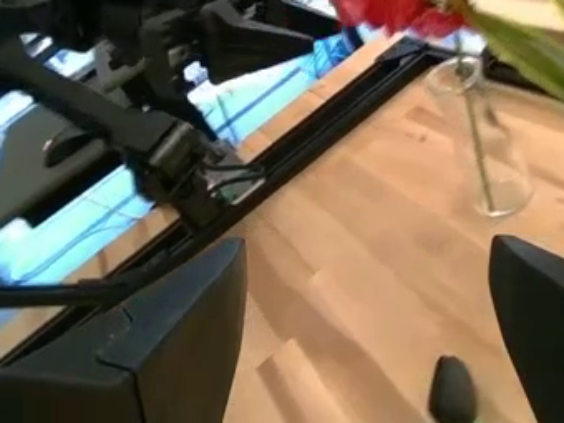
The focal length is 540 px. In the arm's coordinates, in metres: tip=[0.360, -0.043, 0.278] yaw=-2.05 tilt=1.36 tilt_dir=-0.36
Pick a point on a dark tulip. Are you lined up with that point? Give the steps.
Dark tulip: at (453, 392)
Spot straight below the gripper: below the picture
Offset right in the picture ~ -0.051 m
Offset up in the picture ~ 0.130 m
Picture right, in the arm's axes = (cos(yaw), sin(yaw)) = (cos(-2.05), sin(-2.05)) = (-0.461, -0.887)
Picture up, in the arm's axes = (-sin(yaw), cos(yaw)) = (0.887, -0.461)
Move = offset right * picture right + offset up * picture up = -0.051 * (-0.461, -0.887) + 0.130 * (0.887, -0.461) = (0.139, -0.015) m
New position = tip + move = (0.360, -0.043) + (0.139, -0.015) = (0.499, -0.058) m
Distance to move = sqrt(0.139**2 + (-0.015)**2) = 0.140 m
Lined up (within 0.02 m)? 0.140 >= 0.02, so no
